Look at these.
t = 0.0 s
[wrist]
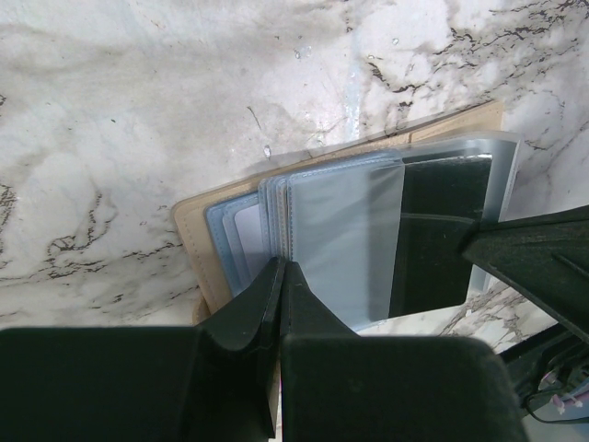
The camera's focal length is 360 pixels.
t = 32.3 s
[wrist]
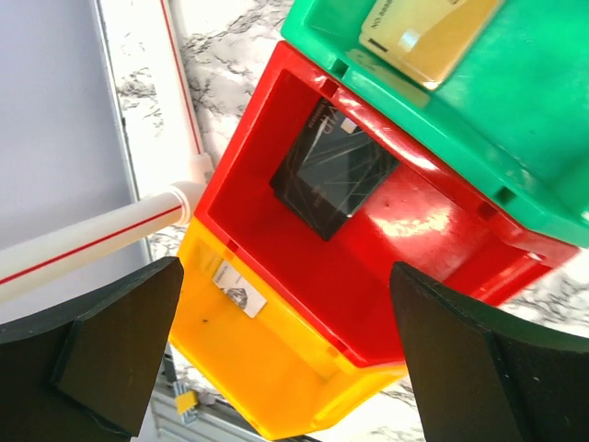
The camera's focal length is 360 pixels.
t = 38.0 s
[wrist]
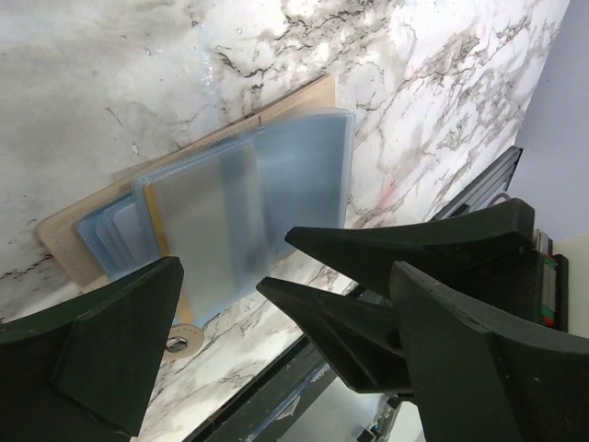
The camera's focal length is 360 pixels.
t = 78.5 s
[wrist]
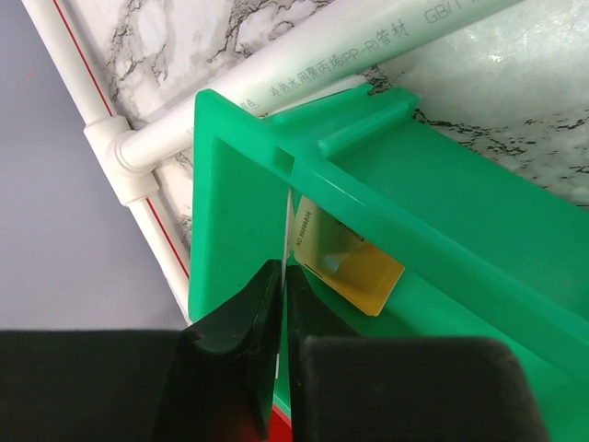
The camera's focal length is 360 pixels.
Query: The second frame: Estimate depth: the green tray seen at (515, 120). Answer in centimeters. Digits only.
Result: 20.2
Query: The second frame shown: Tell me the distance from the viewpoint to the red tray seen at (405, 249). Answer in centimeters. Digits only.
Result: 25.6
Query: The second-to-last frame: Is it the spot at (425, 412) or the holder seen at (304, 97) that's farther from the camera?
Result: holder seen at (304, 97)
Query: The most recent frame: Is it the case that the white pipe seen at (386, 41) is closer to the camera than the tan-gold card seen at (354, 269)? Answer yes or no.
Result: Yes.
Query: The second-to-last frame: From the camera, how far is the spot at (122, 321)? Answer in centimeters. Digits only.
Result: 10.0
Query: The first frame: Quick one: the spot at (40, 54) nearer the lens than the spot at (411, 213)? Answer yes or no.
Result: Yes.
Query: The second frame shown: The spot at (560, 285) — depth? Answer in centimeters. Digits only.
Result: 22.1
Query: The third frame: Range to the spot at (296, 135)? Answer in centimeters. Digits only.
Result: 18.4
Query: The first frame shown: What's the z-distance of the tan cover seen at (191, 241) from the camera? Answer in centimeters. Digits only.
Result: 13.8
